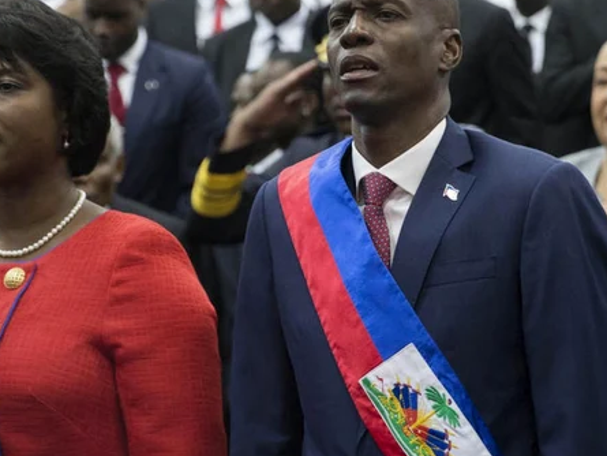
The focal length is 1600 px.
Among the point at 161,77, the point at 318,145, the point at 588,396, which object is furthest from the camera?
the point at 161,77

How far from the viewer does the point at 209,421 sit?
2.42 metres

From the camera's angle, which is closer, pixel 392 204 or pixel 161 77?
pixel 392 204

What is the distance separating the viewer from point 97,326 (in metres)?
2.38

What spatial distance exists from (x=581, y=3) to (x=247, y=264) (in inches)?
136

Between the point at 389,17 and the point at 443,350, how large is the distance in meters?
0.49

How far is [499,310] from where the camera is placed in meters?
2.21

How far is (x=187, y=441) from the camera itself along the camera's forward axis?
2.37m

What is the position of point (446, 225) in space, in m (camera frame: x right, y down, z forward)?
(0.20, 0.00, 2.24)

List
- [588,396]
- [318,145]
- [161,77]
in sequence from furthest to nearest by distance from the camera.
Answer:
[161,77] > [318,145] > [588,396]

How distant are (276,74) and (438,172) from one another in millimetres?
2648

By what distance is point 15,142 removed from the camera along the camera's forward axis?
246 centimetres

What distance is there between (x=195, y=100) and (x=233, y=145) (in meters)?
1.61

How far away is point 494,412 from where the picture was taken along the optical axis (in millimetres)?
2212

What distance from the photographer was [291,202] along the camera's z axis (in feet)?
7.94

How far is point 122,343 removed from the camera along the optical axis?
2.37 meters

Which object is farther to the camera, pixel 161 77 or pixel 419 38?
pixel 161 77

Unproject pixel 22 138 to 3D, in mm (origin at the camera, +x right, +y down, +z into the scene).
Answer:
(-433, -138, 2461)

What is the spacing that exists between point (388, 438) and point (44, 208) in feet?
2.26

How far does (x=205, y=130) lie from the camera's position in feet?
17.1

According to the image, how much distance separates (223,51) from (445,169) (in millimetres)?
4249

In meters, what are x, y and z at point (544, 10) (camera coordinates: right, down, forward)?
(1.22, -1.10, 8.20)

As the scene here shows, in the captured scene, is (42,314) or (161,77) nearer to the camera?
(42,314)
